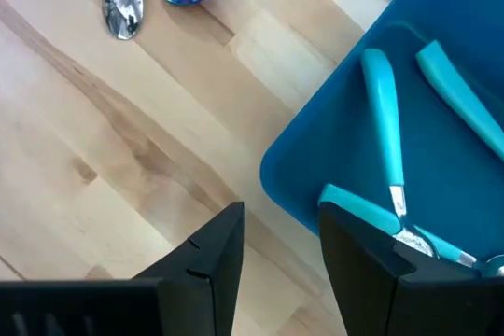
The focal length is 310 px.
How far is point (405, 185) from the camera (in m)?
0.231
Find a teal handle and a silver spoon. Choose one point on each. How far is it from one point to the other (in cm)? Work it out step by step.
Teal handle: at (442, 76), depth ≈ 22.2 cm
Silver spoon: at (125, 13), depth ≈ 22.4 cm
Difference across the image ≈ 23.8 cm
Depth difference = 22.4 - 22.2 = 0.2 cm
Straight-line distance = sqrt(difference across the image^2 + depth difference^2) = sqrt(23.8^2 + 0.2^2) = 23.8 cm
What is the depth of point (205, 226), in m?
0.083
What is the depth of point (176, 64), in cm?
22.8
